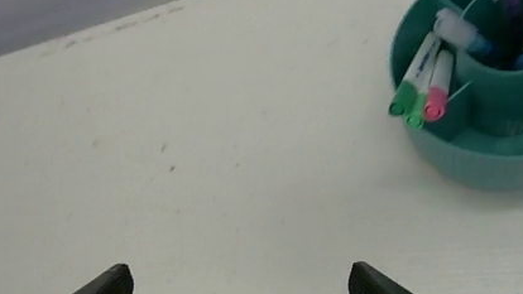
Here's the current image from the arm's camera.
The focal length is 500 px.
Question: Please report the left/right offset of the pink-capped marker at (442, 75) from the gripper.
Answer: 13.2cm right

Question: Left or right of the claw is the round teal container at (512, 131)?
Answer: right

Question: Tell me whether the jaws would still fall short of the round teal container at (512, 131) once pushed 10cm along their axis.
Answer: yes

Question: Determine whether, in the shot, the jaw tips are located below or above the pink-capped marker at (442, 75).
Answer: below

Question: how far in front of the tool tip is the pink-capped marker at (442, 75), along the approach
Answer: about 19.4cm

